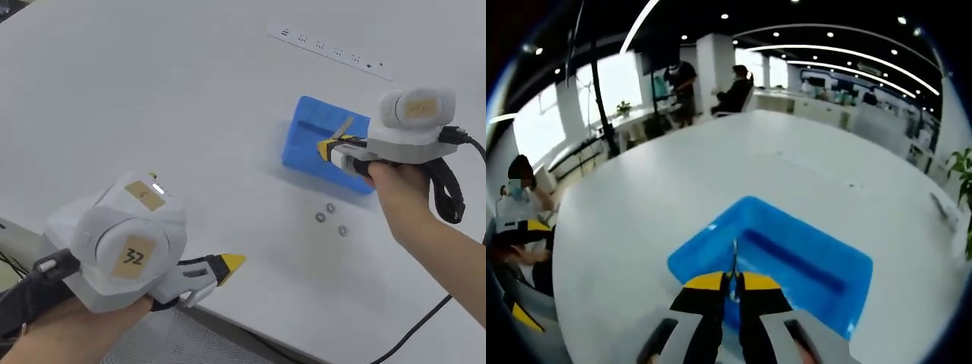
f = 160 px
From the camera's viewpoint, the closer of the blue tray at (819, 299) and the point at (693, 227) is the blue tray at (819, 299).
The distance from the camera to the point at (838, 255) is 13.0 cm.
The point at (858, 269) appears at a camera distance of 11.1 cm.
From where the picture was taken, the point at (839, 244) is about 12.7 cm away.
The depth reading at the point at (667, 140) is 55.3 cm.
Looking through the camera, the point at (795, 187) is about 28.8 cm away.
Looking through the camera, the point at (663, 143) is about 53.9 cm away.
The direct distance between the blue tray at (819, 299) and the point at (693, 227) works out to 19.4 cm.
